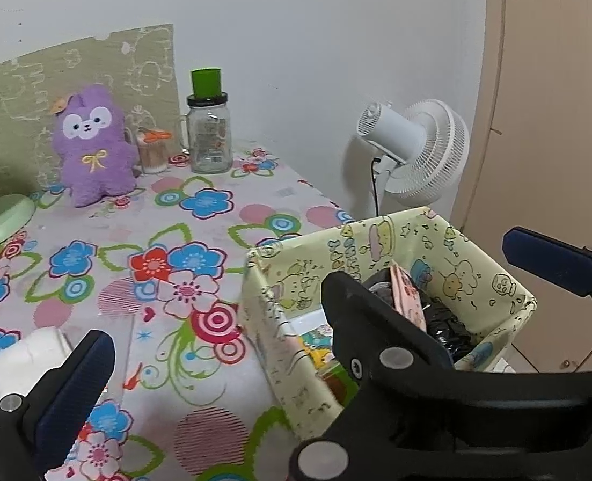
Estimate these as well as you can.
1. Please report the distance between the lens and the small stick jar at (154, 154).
The depth is 566 millimeters.
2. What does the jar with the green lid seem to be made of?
The jar seems to be made of clear glass.
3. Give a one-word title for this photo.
Tabletop
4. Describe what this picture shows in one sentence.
Dark gripper fingers reach toward an open yellow cartoon-print bin on a table with a colourful floral cover, with a purple plush toy, a jar and a white fan behind it.
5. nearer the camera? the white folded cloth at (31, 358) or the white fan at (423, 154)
The white folded cloth is closer.
